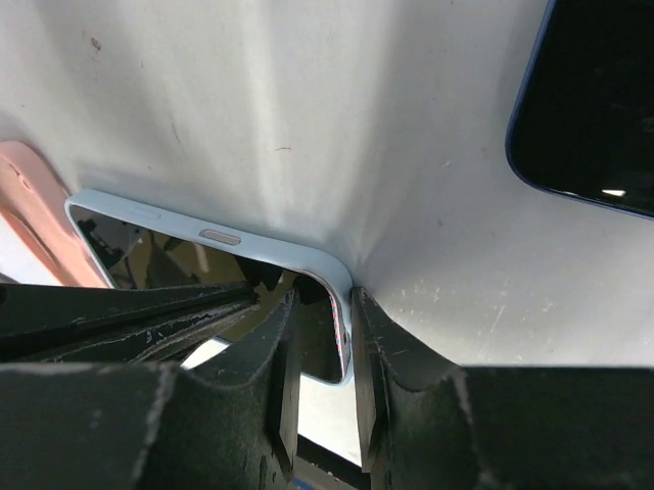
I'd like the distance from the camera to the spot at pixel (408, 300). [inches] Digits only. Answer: 5.3
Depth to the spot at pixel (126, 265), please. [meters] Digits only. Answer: 0.204
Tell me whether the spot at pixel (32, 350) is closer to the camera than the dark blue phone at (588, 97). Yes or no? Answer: No
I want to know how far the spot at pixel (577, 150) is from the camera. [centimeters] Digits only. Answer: 7.5
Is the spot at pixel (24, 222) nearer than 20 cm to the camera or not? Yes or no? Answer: No
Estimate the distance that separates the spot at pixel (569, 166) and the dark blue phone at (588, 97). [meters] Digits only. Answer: 0.014
